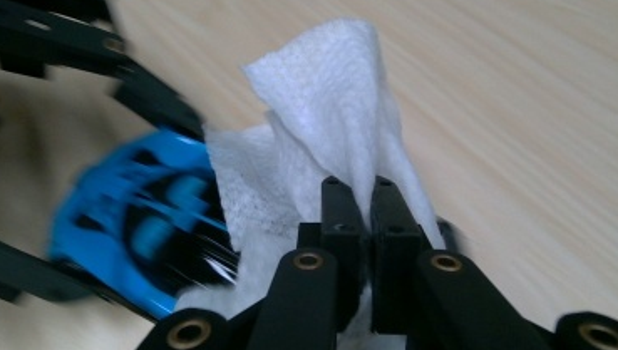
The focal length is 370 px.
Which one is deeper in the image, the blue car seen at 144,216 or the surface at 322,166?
I'd go with the blue car seen at 144,216.
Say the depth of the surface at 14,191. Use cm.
I'd say 16.4 centimeters.
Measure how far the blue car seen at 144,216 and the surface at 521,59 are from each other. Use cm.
approx 20.7 centimeters
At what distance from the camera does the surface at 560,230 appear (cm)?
Somewhere near 14.7 centimeters.
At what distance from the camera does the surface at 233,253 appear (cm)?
Approximately 10.9 centimeters.
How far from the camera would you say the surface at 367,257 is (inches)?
Its depth is about 3.3 inches.
